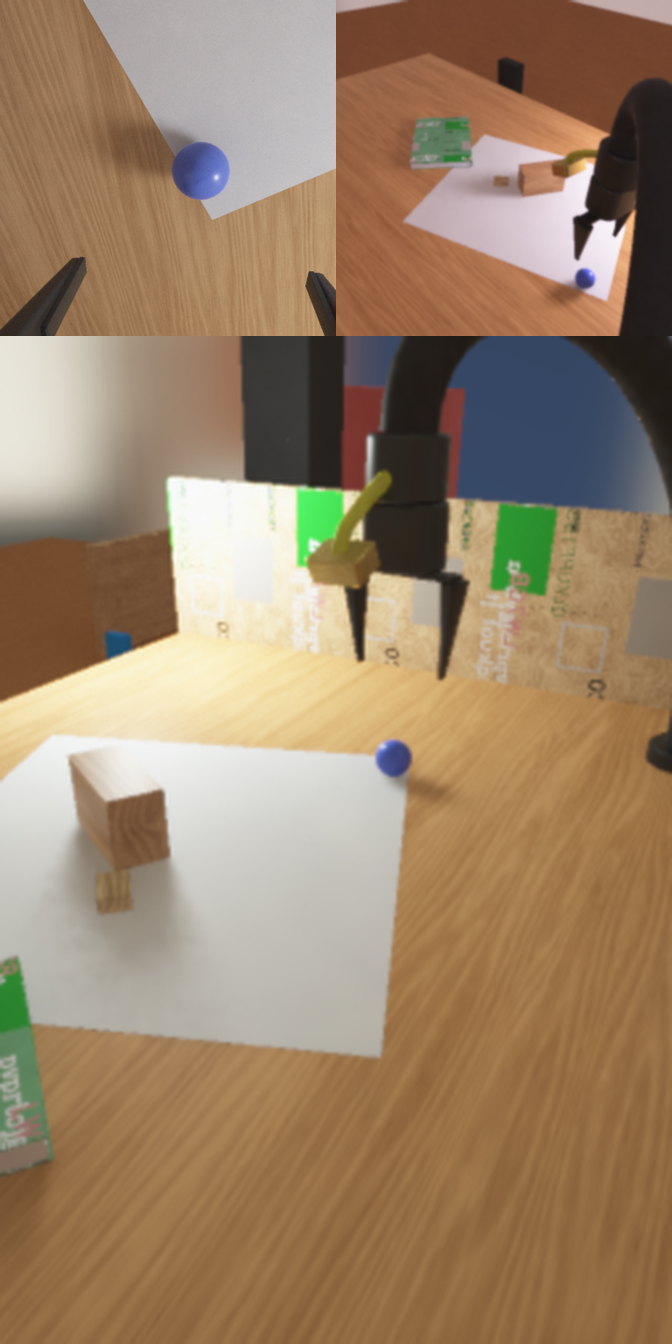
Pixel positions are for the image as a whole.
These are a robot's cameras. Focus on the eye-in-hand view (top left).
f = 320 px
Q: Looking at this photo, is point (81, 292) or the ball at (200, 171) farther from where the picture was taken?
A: Point (81, 292).
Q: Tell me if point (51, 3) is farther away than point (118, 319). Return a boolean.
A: False
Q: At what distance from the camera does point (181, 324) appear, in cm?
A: Approx. 30.5 cm.
